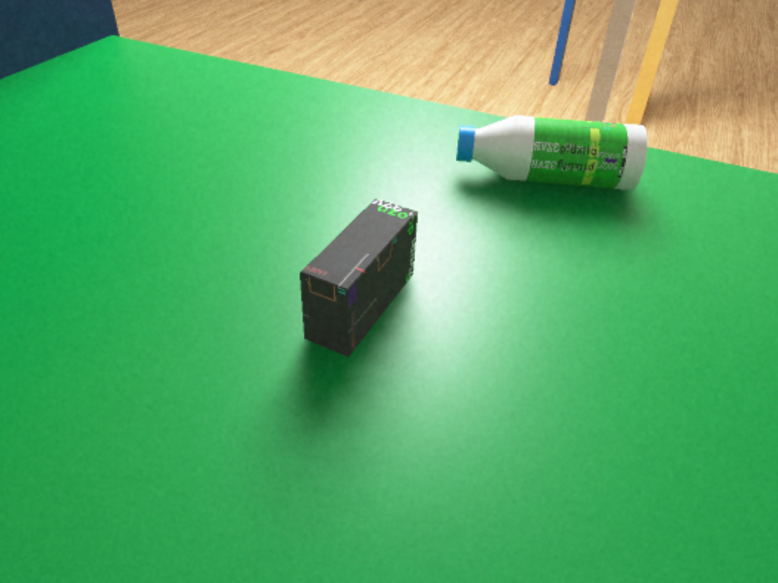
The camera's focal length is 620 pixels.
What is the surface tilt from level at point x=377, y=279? Around 90 degrees.
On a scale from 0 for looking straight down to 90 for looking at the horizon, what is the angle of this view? Around 49 degrees.
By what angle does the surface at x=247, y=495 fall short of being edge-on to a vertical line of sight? Around 90 degrees.
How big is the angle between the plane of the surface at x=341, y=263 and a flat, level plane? Around 0 degrees.
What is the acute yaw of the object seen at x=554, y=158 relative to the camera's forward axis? Around 85 degrees.
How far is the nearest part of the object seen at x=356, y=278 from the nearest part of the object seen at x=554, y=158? Around 0.13 m.
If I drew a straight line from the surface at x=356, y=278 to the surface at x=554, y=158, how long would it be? Around 0.24 m.
